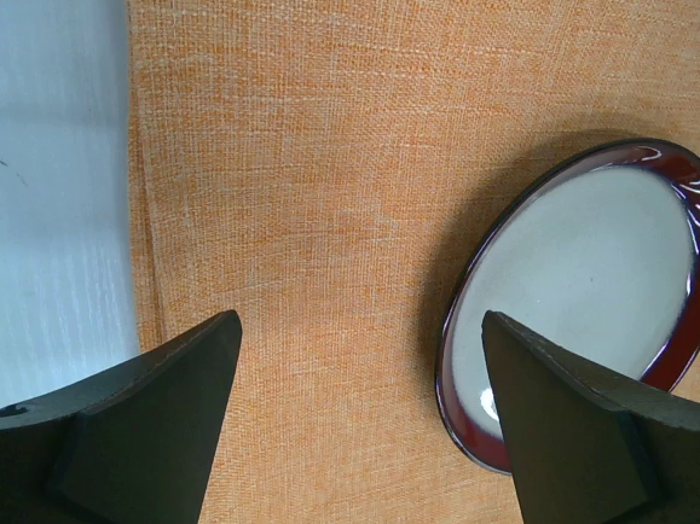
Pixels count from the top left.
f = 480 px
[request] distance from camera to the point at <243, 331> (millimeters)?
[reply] around 203 mm
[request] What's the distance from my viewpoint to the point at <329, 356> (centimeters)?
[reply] around 22.5 cm
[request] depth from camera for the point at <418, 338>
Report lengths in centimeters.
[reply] around 24.0 cm
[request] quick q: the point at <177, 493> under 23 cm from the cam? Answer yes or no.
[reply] yes
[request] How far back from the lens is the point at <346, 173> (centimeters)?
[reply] around 19.5 cm
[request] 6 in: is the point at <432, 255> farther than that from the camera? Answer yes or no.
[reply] yes
